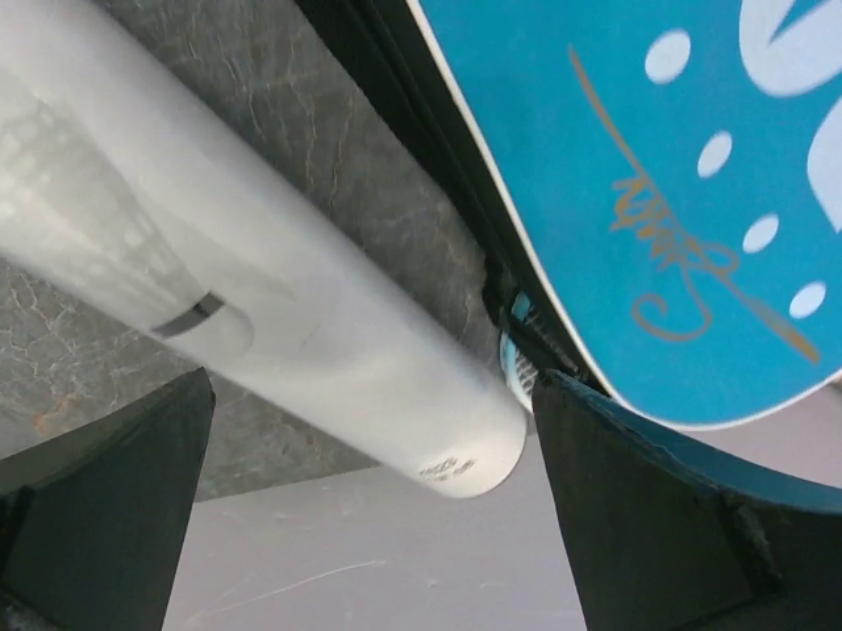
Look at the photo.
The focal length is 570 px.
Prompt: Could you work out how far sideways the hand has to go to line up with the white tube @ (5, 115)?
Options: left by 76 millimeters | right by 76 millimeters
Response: left by 76 millimeters

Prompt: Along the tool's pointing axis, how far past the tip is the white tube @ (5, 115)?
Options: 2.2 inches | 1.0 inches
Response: 1.0 inches

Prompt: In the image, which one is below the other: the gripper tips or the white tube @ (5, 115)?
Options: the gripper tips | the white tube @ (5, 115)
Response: the gripper tips

